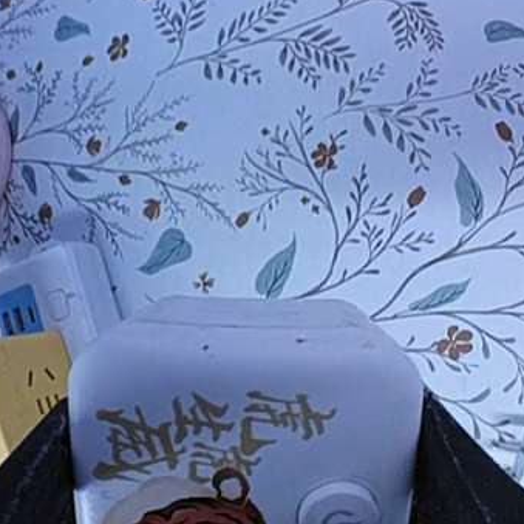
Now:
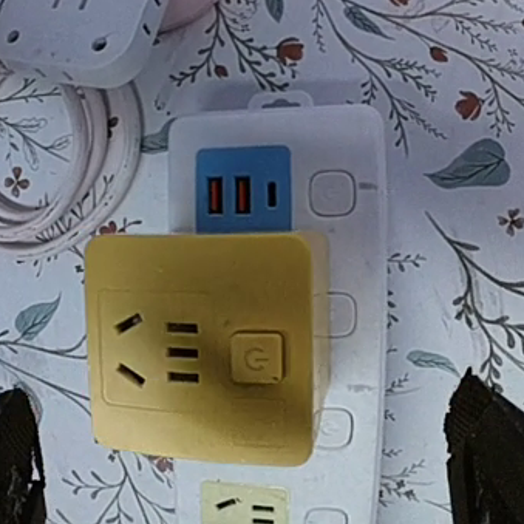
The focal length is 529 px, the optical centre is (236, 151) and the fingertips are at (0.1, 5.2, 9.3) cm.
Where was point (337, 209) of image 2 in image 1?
[62, 314]
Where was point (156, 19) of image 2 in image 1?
out of view
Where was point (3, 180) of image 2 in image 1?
out of view
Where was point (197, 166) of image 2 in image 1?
out of view
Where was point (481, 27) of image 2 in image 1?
[148, 146]
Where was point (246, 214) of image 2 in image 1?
[24, 330]
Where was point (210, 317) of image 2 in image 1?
out of view
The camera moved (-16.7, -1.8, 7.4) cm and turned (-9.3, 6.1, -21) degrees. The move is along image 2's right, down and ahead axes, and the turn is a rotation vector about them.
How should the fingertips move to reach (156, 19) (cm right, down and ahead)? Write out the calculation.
In image 1: out of view, so can't triangulate
Estimated depth: about 19.0 cm
Right of the camera: about -2.9 cm
Down from the camera: about -4.9 cm
Offset = (right, down, depth) - fingertips = (-2.9, -4.9, 19.0) - (0.1, 5.2, 9.3) = (-3.0, -10.1, 9.7) cm
Between the fingers? no
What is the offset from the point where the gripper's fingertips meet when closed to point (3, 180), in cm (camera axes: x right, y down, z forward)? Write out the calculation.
In image 1: out of view, so can't triangulate
Estimated depth: about 24.3 cm
Right of the camera: about -11.4 cm
Down from the camera: about 1.4 cm
Offset = (right, down, depth) - fingertips = (-11.4, 1.4, 24.3) - (0.1, 5.2, 9.3) = (-11.5, -3.8, 15.0) cm
Between the fingers? no
